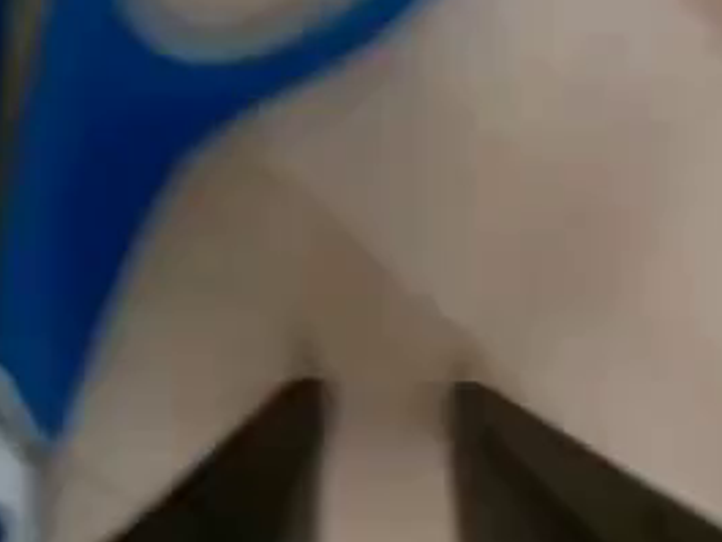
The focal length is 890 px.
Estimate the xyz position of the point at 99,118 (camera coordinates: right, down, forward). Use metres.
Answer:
(-0.025, -0.014, 0.082)

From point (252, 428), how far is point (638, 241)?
50 millimetres

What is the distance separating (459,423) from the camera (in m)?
0.098

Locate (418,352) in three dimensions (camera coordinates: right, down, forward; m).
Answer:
(0.007, 0.010, 0.106)

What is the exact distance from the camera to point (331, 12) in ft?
0.269

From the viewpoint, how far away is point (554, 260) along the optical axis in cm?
10.4

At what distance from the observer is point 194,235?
3.80 inches

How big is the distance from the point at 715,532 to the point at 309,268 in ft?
0.161

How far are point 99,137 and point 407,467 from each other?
0.055 metres

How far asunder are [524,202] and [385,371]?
25 millimetres

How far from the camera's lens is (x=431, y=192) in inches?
3.91

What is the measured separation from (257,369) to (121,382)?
0.052 ft

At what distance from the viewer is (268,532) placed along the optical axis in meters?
0.068

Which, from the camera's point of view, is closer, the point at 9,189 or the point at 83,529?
the point at 9,189

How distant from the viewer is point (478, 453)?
90 mm

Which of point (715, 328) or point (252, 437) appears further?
point (715, 328)

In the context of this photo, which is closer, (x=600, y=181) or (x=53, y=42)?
(x=53, y=42)

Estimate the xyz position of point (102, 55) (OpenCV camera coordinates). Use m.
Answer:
(-0.024, -0.020, 0.081)

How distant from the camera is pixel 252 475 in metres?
0.078

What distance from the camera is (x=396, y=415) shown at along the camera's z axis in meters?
0.108

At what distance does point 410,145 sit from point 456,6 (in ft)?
0.050
